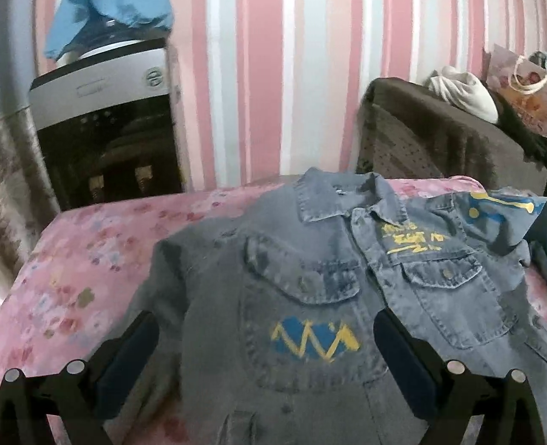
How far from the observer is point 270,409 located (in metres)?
0.151

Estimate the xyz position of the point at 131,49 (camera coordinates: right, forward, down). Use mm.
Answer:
(-275, 381, -351)

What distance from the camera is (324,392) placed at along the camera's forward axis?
169mm

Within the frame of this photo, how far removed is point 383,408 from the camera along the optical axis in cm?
15.3

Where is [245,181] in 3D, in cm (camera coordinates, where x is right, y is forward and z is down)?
(-10.5, 97.0, -15.4)

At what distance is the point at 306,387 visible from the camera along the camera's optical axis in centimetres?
17.1

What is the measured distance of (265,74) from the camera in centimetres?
75.6

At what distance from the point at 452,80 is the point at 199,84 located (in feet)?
2.777

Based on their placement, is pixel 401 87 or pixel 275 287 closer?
pixel 275 287

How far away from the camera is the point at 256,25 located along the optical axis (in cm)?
65.1

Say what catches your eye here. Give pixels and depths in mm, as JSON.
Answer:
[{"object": "pink floral bed", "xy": [86, 273], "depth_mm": 280}]

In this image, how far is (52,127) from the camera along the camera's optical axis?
40.0 centimetres

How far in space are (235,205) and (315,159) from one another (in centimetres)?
63.7

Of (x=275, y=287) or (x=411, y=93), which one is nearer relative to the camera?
(x=275, y=287)

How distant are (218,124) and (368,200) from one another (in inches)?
23.78

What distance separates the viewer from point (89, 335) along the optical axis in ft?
0.682

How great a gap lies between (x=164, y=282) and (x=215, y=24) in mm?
786

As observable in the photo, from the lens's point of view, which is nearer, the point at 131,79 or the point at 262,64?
the point at 131,79
